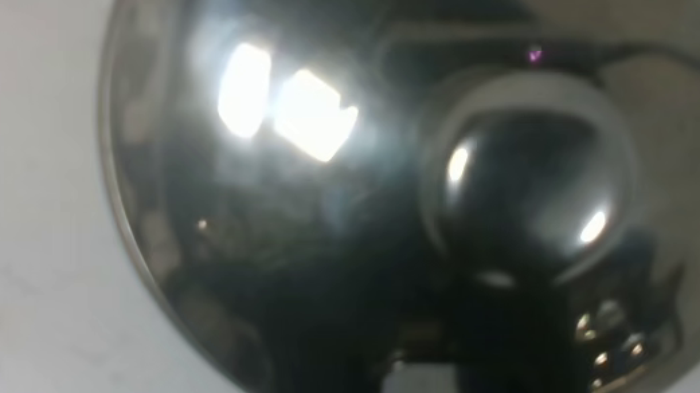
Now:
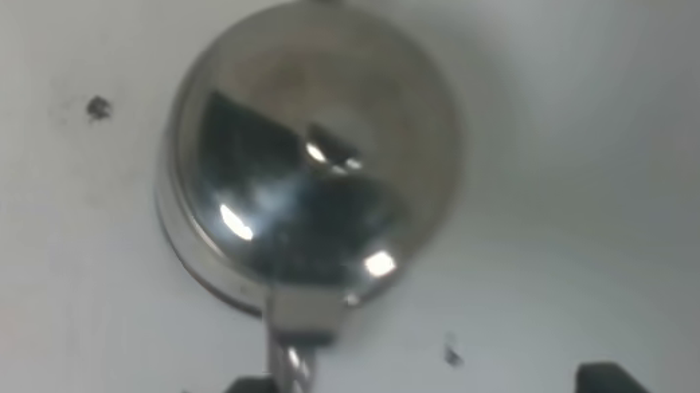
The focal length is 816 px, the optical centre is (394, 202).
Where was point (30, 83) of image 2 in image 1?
[71, 18]
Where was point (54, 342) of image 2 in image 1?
[105, 355]
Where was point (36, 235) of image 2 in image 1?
[82, 217]
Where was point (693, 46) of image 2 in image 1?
out of view
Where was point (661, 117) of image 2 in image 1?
out of view
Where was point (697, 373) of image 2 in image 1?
out of view
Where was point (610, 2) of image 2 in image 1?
out of view
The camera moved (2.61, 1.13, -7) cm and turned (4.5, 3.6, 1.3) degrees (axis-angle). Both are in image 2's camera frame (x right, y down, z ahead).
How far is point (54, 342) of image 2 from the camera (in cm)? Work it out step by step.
Match in image 1: (105, 355)
Lens distortion: small
Without the rotation = (105, 355) rotated by (-4.5, -3.6, -1.3) degrees = (44, 435)
Parallax in y = 435 - 342 = 93 px
Pixels from centre = 435 - 202 = 233 px
Depth = (focal length × move down - pixels from centre × move ahead) / parallax = (816 × 1.13 - 233 × (-7)) / 93 = (922.08 - (-1631)) / 93 = 2553.08 / 93 = 27.5 cm
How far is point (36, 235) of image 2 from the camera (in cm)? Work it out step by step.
Match in image 1: (82, 217)
Lens distortion: small
Without the rotation = (82, 217) rotated by (-4.5, -3.6, -1.3) degrees = (21, 291)
Parallax in y = 291 - 235 = 56 px
Pixels from centre = 291 - 202 = 89 px
Depth = (focal length × move down - pixels from centre × move ahead) / parallax = (816 × 1.13 - 89 × (-7)) / 56 = (922.08 - (-623)) / 56 = 1545.08 / 56 = 27.6 cm
